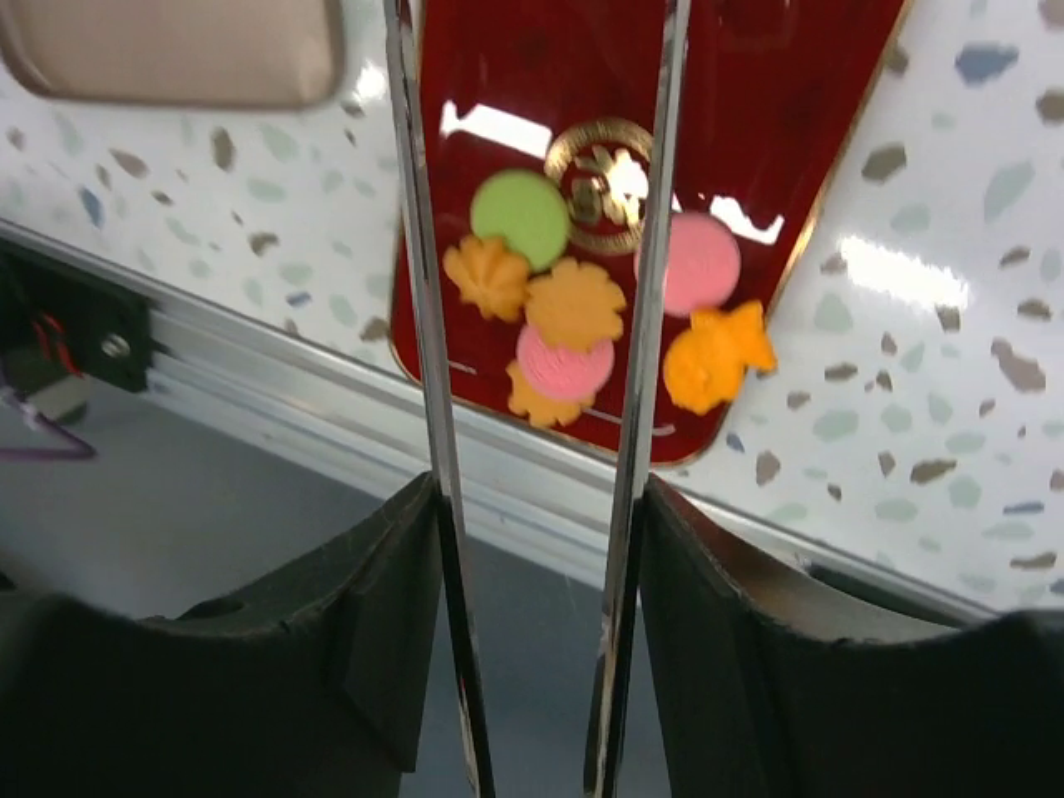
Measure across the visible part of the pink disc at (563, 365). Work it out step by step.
Actual span ≈ 4.3 cm
Opposite edges: (518, 357), (609, 375)
Span in pixels = √((609 − 518)² + (375 − 357)²) = 93 px
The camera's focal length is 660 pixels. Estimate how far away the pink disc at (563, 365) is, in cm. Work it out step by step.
Depth = focal length × actual span ÷ span in pixels = 660 × 4.3 ÷ 93 = 30.5 cm
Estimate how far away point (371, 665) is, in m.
0.09
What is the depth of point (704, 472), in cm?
34.2
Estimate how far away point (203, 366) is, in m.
0.40
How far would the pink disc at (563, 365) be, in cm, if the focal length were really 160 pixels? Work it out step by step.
Depth = focal length × actual span ÷ span in pixels = 160 × 4.3 ÷ 93 = 7.4 cm
